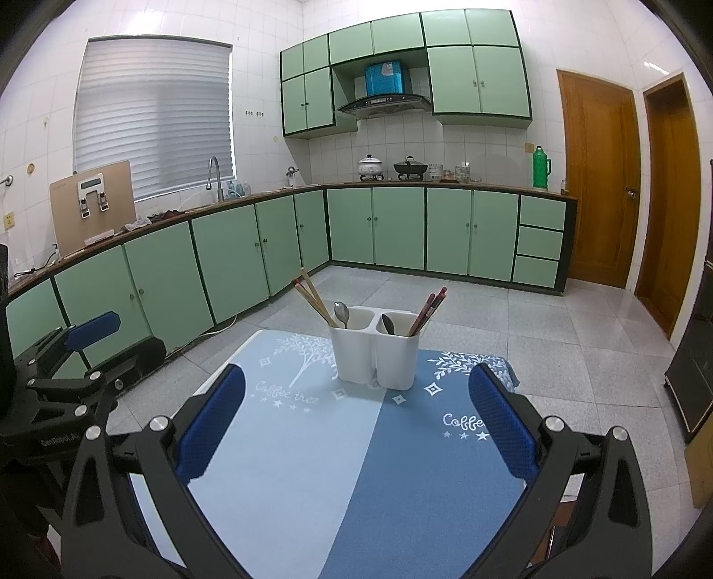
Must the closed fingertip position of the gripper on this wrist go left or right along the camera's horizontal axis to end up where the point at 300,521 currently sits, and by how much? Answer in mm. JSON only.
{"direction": "left", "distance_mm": 72}

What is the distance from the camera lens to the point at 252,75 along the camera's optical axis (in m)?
1.89

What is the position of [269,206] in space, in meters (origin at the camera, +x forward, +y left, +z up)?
(1.828, 0.628, 0.608)

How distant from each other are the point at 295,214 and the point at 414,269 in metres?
1.10

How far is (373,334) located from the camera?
0.42 meters

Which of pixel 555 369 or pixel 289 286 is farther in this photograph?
pixel 289 286

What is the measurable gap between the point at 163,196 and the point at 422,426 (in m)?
2.11

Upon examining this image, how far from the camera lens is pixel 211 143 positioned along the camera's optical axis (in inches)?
70.71

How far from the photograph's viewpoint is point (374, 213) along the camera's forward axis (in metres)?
2.28

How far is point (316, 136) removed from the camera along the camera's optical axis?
2671 mm

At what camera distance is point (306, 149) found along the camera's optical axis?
2.82 meters

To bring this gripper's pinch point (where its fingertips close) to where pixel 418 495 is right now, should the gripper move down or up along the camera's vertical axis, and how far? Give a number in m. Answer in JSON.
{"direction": "down", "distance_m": 0.226}

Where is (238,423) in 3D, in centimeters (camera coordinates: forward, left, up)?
(39.4, 20.2, -22.5)

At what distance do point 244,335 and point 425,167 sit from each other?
1962 millimetres

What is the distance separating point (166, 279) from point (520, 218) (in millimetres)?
2349

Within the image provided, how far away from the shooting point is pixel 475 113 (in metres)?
1.62

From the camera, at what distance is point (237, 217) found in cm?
159.5

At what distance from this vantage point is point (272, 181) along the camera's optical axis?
2495mm

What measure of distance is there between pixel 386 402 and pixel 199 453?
40.5cm

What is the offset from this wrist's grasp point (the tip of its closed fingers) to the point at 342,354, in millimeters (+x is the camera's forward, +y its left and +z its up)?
(334, 26, -73)

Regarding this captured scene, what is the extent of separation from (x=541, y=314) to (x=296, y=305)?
1.75m

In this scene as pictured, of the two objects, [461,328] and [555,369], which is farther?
[461,328]

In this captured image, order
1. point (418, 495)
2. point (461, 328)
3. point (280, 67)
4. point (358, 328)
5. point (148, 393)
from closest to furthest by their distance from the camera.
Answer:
1. point (418, 495)
2. point (358, 328)
3. point (148, 393)
4. point (461, 328)
5. point (280, 67)

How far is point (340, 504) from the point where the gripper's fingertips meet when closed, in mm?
273

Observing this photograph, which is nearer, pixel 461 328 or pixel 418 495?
pixel 418 495

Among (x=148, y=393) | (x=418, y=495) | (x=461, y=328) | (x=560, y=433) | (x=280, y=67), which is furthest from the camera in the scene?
(x=280, y=67)

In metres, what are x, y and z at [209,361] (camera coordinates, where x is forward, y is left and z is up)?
(1.350, 0.836, -0.401)
